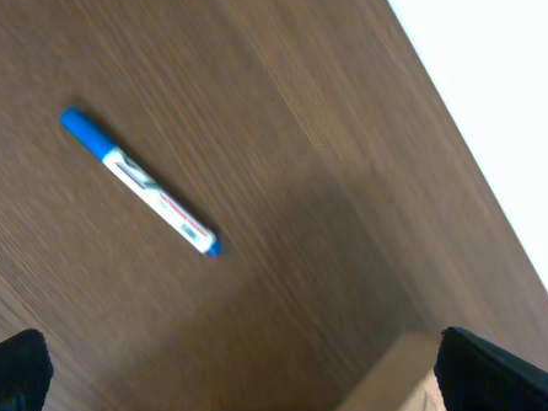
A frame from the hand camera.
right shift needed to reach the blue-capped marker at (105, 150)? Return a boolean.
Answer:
False
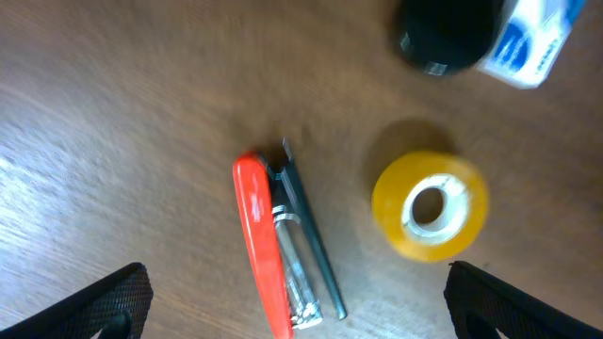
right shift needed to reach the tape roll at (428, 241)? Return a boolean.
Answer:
True
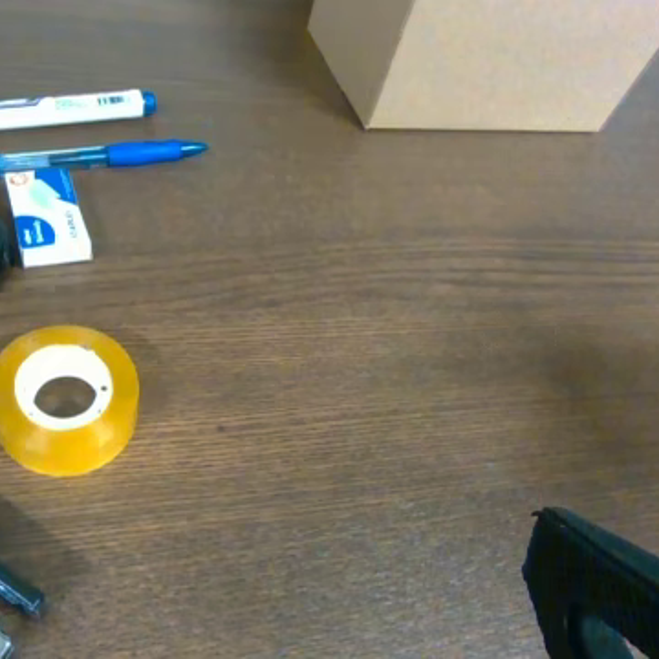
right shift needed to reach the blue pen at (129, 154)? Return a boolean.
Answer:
False
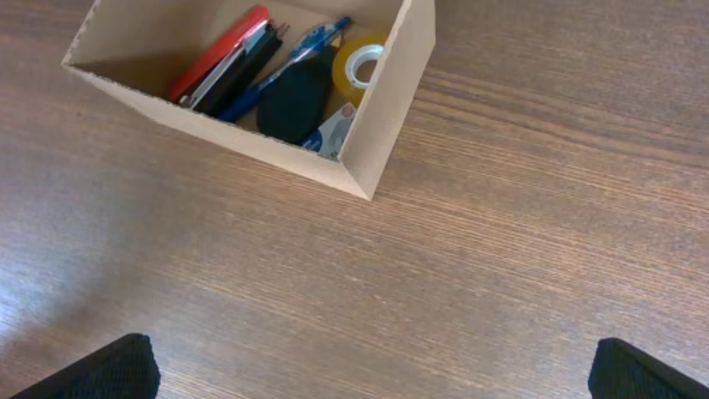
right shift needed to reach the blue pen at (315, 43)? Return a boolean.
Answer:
False
